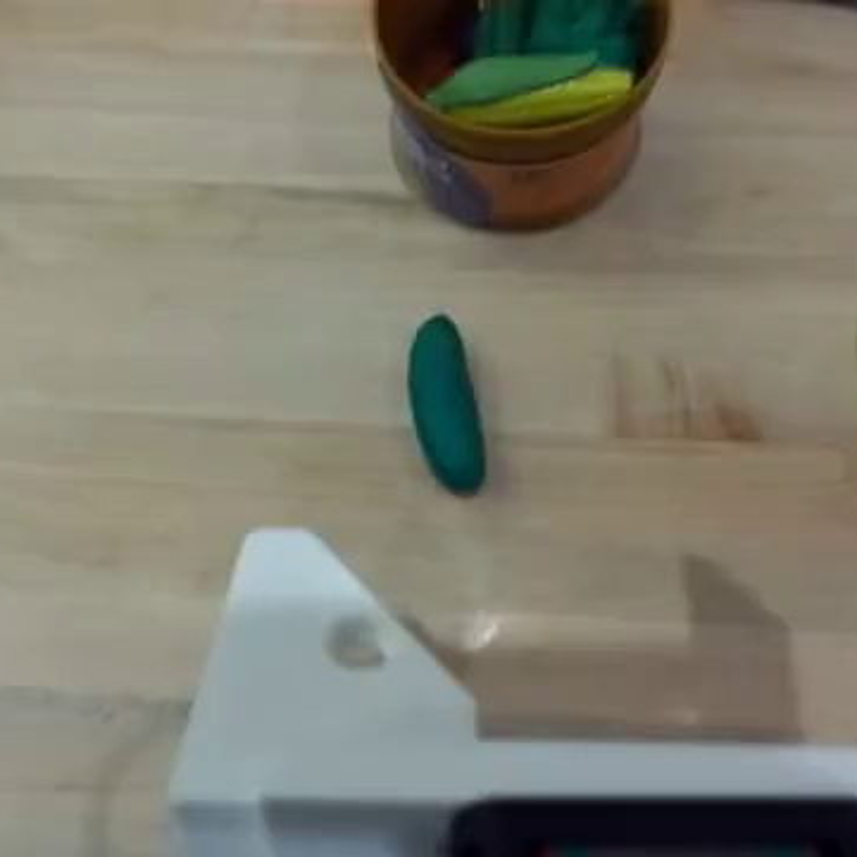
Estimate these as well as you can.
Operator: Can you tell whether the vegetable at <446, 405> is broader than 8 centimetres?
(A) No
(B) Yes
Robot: (A) No
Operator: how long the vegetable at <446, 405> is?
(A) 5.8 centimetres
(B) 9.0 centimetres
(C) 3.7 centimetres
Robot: (B) 9.0 centimetres
